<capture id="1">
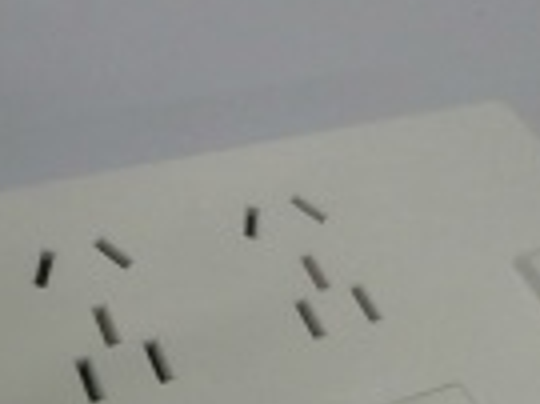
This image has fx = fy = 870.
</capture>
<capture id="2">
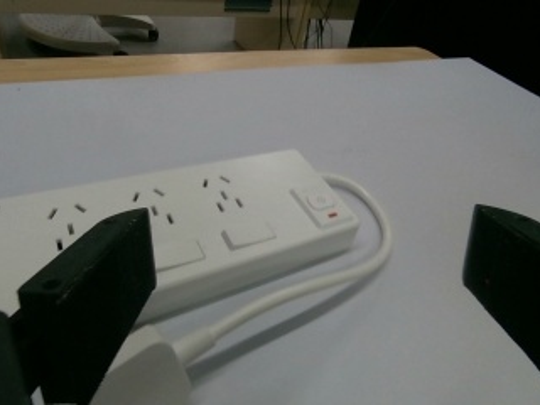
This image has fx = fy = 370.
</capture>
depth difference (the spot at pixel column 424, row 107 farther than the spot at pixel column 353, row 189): 16.1 cm
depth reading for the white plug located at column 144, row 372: 14.2 cm
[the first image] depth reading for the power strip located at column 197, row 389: 15.2 cm
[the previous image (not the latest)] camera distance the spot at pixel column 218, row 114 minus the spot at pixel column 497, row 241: 3.7 cm
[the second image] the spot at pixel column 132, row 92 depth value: 35.3 cm
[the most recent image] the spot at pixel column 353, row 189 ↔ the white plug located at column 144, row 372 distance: 20.8 cm
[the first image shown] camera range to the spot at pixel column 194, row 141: 22.5 cm
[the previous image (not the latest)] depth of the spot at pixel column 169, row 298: 16.2 cm
